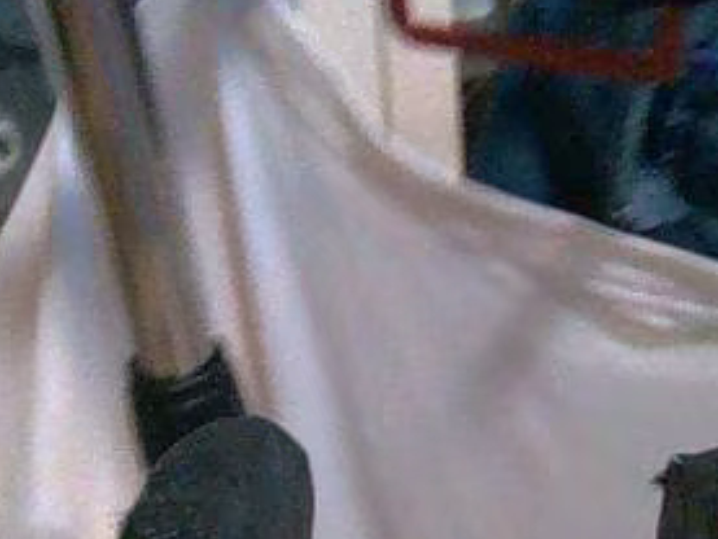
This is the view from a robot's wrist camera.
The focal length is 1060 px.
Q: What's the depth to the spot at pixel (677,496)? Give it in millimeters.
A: Roughly 96mm
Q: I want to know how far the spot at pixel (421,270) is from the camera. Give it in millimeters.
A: Roughly 335mm
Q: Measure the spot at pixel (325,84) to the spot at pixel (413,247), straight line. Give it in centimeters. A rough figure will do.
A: Roughly 6cm
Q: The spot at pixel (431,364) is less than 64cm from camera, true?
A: Yes
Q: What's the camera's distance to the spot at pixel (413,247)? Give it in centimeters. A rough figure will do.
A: Roughly 33cm
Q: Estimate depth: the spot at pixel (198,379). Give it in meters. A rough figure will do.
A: Roughly 0.26m
